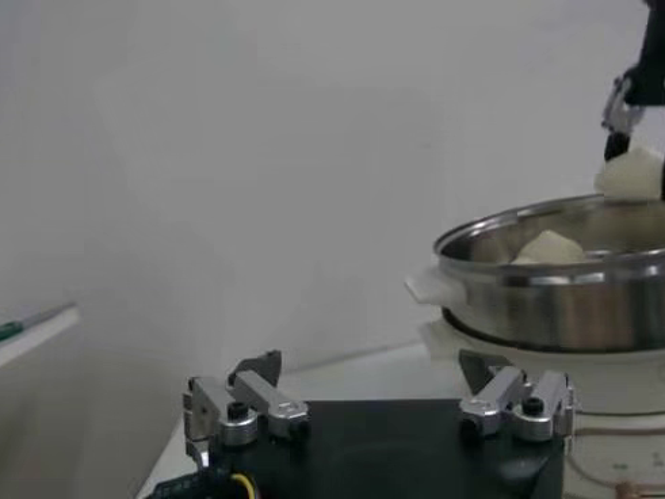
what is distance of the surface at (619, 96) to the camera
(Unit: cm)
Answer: 46.1
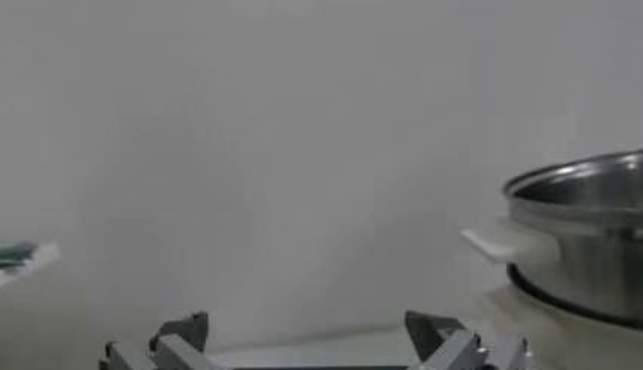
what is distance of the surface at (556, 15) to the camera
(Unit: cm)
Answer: 66.4
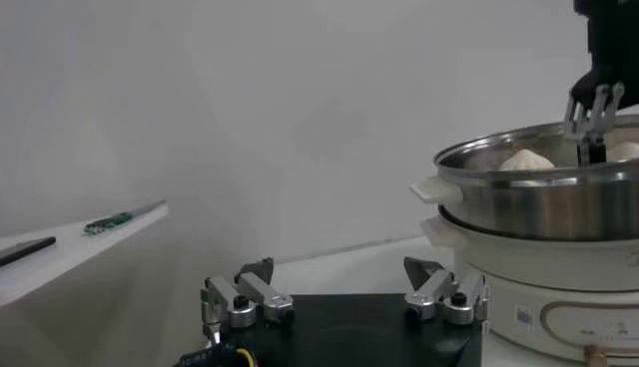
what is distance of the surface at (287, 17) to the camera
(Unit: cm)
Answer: 64.1
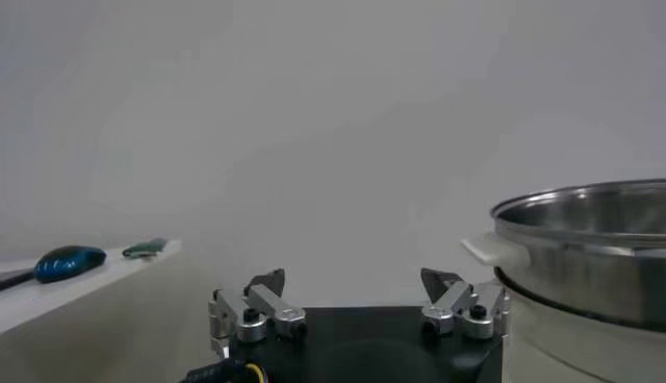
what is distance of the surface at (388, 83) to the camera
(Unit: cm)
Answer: 63.5
